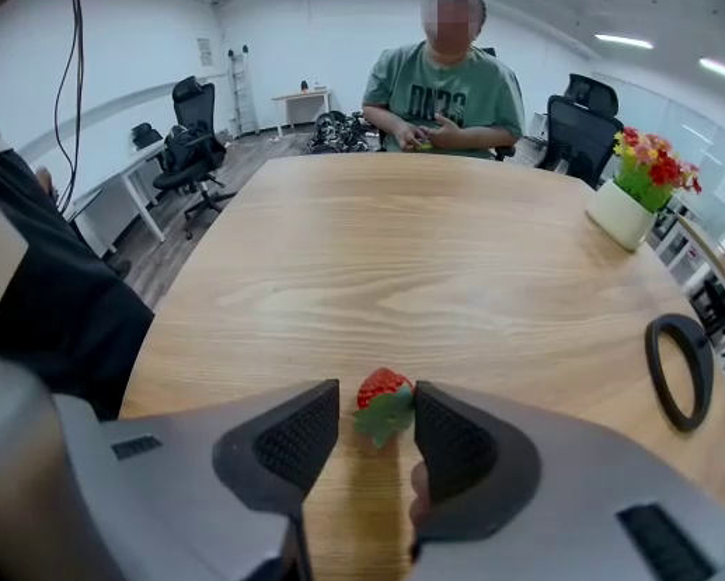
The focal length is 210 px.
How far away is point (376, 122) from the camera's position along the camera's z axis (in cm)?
70.8

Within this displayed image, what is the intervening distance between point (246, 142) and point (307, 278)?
460.7cm

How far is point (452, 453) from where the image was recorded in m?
0.07

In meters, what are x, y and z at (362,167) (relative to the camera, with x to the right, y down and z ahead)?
(-0.002, -0.215, 0.336)

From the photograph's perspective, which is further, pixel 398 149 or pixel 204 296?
pixel 398 149

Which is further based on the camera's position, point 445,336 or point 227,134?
point 227,134

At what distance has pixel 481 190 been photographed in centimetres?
28.3

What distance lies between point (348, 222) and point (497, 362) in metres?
0.20

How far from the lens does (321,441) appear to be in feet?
0.28

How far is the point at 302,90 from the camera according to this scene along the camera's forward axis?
9.311ft

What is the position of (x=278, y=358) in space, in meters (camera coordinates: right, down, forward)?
(-0.061, 0.050, 0.146)

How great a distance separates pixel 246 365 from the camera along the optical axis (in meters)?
0.14

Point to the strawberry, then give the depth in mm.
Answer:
(380, 389), 115 mm

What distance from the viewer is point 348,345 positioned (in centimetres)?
15.0

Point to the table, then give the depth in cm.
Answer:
(462,251), 20.2 cm

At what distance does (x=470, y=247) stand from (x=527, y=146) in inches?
207.06

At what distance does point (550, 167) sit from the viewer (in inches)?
36.87

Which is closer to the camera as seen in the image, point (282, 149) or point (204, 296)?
point (204, 296)

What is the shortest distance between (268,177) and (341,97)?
4451 millimetres
